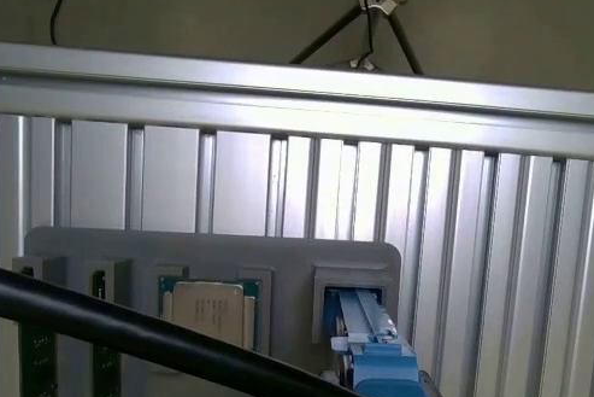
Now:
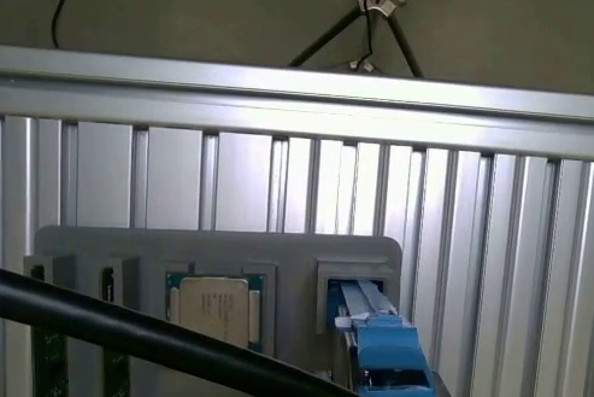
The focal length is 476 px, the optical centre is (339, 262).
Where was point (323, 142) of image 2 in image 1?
[323, 142]
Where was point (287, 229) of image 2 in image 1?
[285, 232]
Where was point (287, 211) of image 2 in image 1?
[286, 213]
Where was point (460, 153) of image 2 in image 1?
[464, 153]
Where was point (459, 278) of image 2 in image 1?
[462, 280]
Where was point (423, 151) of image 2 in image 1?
[425, 150]
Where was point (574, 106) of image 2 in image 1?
[580, 104]
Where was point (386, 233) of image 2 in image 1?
[387, 235]
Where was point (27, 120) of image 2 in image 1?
[19, 118]
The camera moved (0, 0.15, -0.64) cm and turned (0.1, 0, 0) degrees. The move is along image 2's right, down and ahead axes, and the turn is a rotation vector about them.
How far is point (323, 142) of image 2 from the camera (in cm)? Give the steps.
In image 1: (323, 142)
Lens distortion: small
With the camera's turn undone = (323, 142) rotated by (-0.1, 0, 0) degrees = (323, 143)
Disparity in y = 143 − 142 = 1 px, too small to triangulate
Depth ≈ 27.1 cm
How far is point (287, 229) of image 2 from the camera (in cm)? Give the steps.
In image 1: (285, 232)
Lens distortion: small
With the camera's turn undone = (285, 232) rotated by (-0.1, 0, 0) degrees = (285, 233)
Disparity in y = 233 − 229 = 4 px, too small to triangulate
Depth ≈ 27.3 cm
